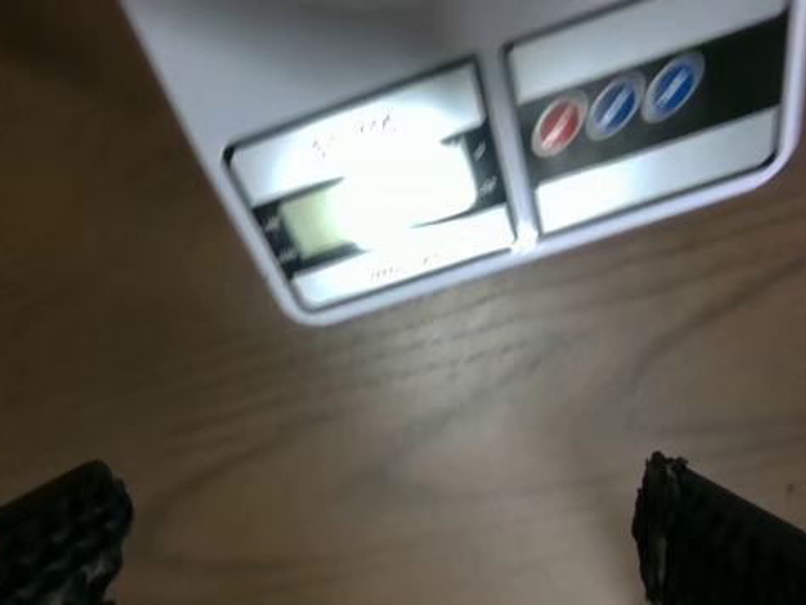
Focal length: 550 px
the blue TARE button at column 672, row 89 left or right of hand - Right.
Up/down (gripper camera) from the gripper axis to the blue TARE button at column 672, row 89 - Up.
fingertip-to-white digital kitchen scale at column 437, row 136 displacement - 0.6 in to the right, then 1.9 in up, then 2.9 in forward.
depth of the blue TARE button at column 672, row 89 - 5.4 in.
